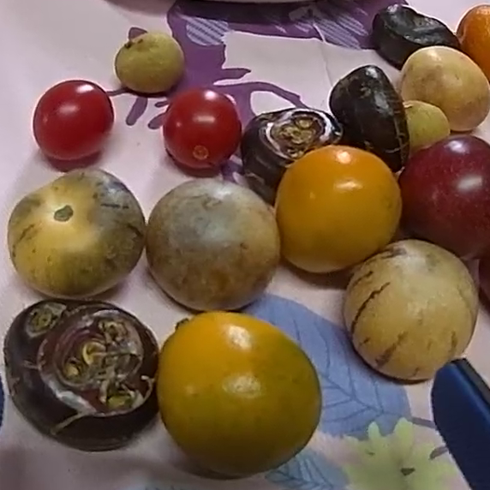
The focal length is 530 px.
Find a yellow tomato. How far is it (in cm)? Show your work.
Position in the image: (337, 204)
Opposite edges: (277, 218), (400, 197)
Span in the image = sqrt((400 - 277)^2 + (218 - 197)^2) = 125 px
Real span: about 3.8 cm
Depth = focal length * real span / span in the image = 530 * 3.8 / 125 = 16.1 cm
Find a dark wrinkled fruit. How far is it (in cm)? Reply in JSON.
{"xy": [366, 103], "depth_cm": 18.3}
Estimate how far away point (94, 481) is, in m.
0.12
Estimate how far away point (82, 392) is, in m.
0.12
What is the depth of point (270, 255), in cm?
15.1
